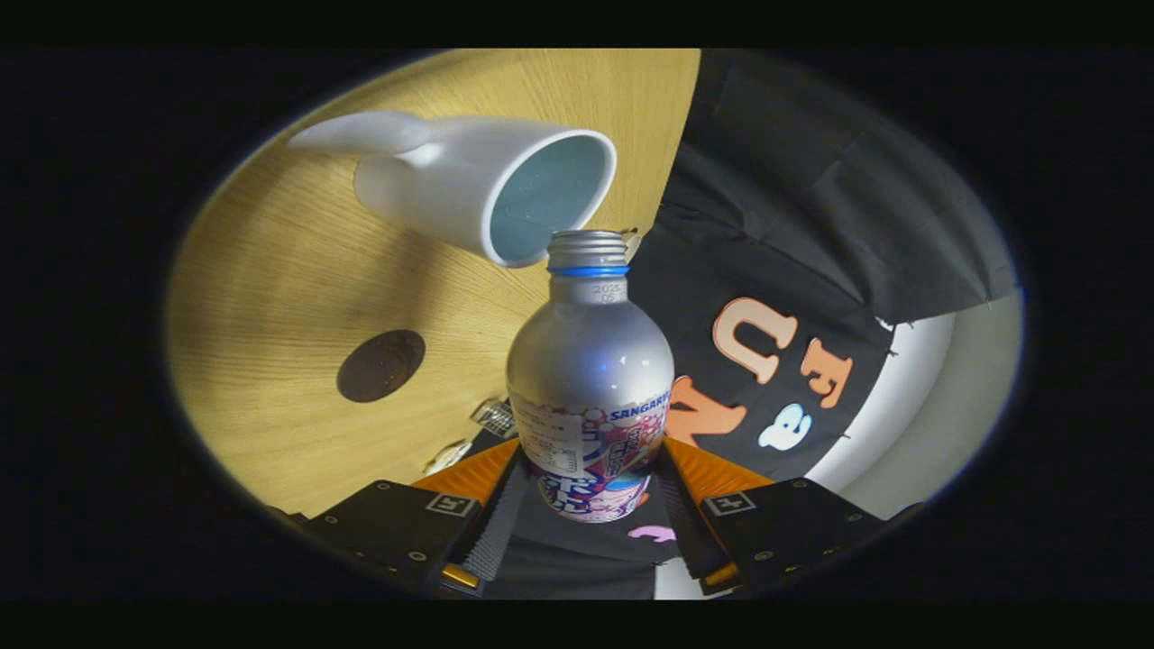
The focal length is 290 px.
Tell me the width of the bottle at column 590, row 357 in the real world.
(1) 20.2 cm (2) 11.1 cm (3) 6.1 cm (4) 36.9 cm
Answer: 3
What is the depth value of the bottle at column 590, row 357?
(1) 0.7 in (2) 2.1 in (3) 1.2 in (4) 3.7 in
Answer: 4
